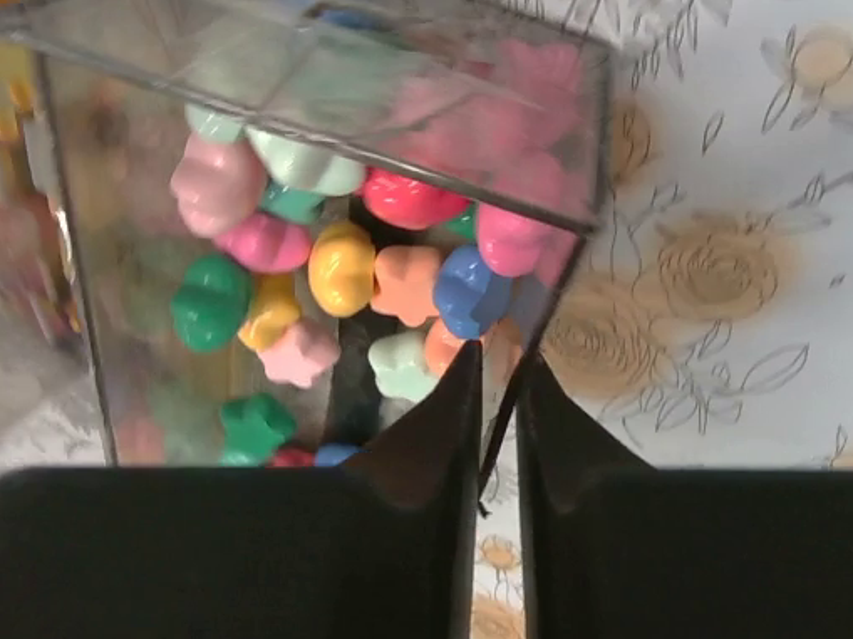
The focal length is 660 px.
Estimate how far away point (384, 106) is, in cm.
10.4
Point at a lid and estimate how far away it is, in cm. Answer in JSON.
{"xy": [448, 89], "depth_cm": 11.2}
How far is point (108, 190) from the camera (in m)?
0.13
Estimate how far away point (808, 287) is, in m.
0.15
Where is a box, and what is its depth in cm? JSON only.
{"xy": [322, 118], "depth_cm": 9.8}
